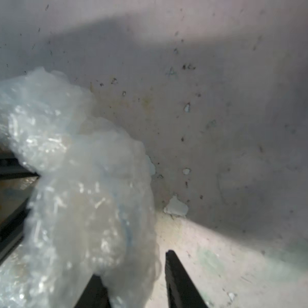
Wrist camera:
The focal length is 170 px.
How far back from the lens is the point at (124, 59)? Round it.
Approximately 11 centimeters.
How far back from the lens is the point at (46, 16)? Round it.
Approximately 13 centimeters.
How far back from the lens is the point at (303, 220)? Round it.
Approximately 10 centimeters.
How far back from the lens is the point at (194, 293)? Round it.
Approximately 7 centimeters.
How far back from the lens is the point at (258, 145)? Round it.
Approximately 10 centimeters.
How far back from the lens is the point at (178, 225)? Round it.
Approximately 12 centimeters.
